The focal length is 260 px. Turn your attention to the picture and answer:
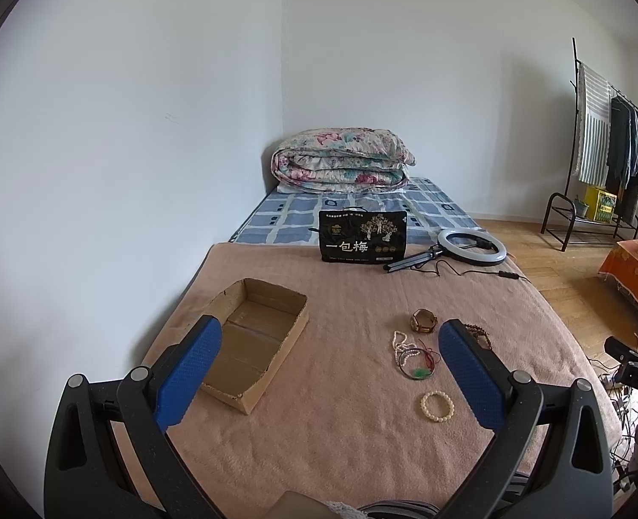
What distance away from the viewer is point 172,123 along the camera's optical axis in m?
0.514

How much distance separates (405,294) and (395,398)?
0.953 feet

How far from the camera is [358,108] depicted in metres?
1.535

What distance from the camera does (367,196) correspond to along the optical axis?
130.6cm

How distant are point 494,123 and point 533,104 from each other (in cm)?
48.1

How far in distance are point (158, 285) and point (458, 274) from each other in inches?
30.58

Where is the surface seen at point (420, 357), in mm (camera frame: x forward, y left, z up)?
(444, -189, -186)

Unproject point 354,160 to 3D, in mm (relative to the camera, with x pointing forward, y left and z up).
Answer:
(1273, -180, 506)

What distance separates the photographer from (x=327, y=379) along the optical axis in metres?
0.421

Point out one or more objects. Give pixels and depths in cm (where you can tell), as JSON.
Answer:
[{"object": "black printed bag", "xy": [363, 236], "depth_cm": 69.9}, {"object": "brown-red bracelet", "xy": [423, 320]}, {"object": "cream bead bracelet", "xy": [437, 406]}, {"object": "open cardboard box", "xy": [253, 341], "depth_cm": 48.5}, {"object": "pink-brown blanket", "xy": [348, 436], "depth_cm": 32.6}, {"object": "ring light", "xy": [472, 242]}]

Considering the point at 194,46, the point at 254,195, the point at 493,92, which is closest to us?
the point at 194,46

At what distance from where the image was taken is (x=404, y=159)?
1.209 metres

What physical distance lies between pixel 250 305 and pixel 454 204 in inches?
45.09

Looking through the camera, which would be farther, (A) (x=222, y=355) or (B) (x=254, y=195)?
(B) (x=254, y=195)

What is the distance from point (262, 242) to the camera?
2.891ft

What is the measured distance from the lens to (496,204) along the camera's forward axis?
1777mm

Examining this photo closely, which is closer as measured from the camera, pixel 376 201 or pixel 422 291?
pixel 422 291

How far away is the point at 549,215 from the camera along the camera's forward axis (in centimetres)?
164.1
